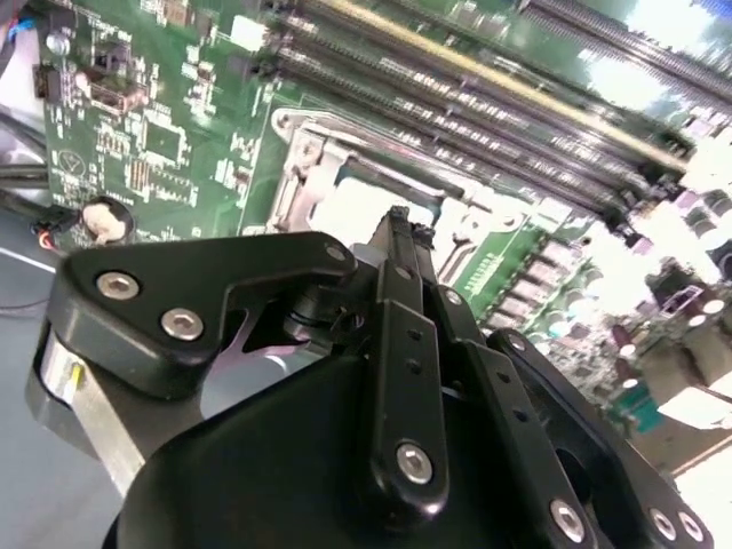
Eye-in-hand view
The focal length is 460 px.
Q: How much extra depth does the bright socket near (x=344, y=206) have over the point at (x=412, y=313)? Answer in a sentence.
A: In this image, the bright socket near (x=344, y=206) is behind the point at (x=412, y=313) by roughly 79 millimetres.
Q: Check: the point at (x=248, y=248) nearer than 60 millimetres to camera? True or false?
A: False
Q: Please determine how far apart the point at (x=132, y=40) and the bright socket near (x=344, y=206) are. Answer in a sentence.
A: A string stretched from the point at (x=132, y=40) to the bright socket near (x=344, y=206) would measure 97 millimetres.
Q: Identify the one closer to the camera: the point at (x=209, y=248) or the point at (x=108, y=55). Answer in a sentence.
A: Comparing the point at (x=209, y=248) and the point at (x=108, y=55), the smaller distance from the camera belongs to the point at (x=209, y=248).
Q: nearer the camera? the point at (x=154, y=406) or the point at (x=132, y=40)
Answer in a sentence.
A: Out of the point at (x=154, y=406) and the point at (x=132, y=40), closest to the camera is the point at (x=154, y=406).
